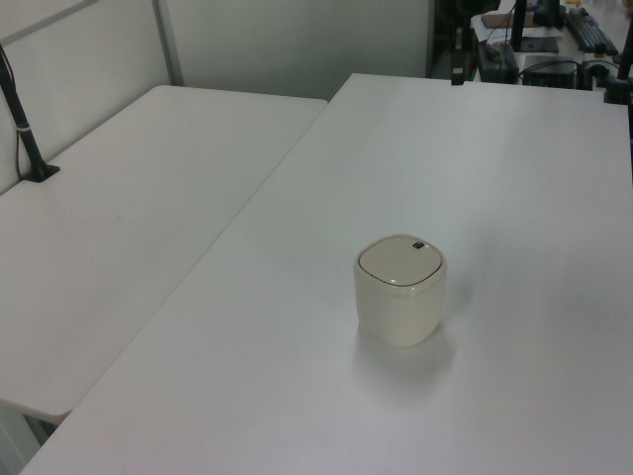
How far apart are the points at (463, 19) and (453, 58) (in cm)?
6.4
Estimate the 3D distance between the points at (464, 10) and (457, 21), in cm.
2.0
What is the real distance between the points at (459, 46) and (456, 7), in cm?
5.9
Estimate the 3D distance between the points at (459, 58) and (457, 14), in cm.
7.1
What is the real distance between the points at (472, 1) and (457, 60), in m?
0.101
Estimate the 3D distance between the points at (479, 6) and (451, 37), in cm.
6.6
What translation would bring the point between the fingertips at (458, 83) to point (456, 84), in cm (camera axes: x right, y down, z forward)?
-0.5, 0.3, -0.7
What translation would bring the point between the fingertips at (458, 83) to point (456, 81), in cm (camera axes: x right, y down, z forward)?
-0.8, 0.1, -1.7
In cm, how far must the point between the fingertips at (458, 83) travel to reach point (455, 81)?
1.9
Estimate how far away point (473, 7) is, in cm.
96.4
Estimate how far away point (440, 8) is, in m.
0.985
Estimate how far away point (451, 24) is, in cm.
102.6
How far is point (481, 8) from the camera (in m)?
0.976
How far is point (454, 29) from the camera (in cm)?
98.3
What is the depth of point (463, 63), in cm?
101.8
